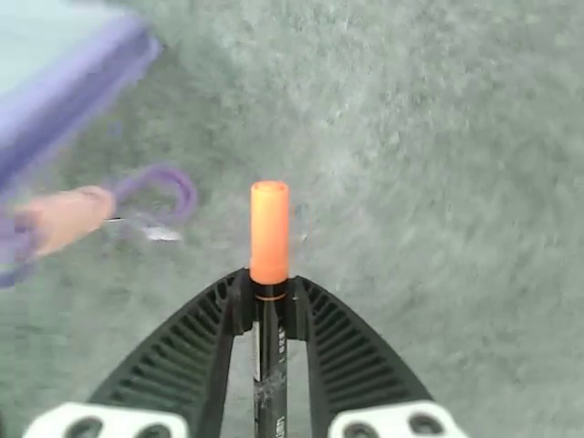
[INFO] the orange-capped pen at (269, 229) depth (from camera) (mm): 122
[INFO] range the orange-capped pen at (269, 229) to the point at (367, 64) (mm): 156
[INFO] est. distance the point at (172, 17) to the point at (172, 338) (mm): 197
[INFO] nearest pick (the point at (172, 338), the point at (436, 35)): point at (172, 338)
[INFO] distance camera to the point at (172, 17) (mm): 230
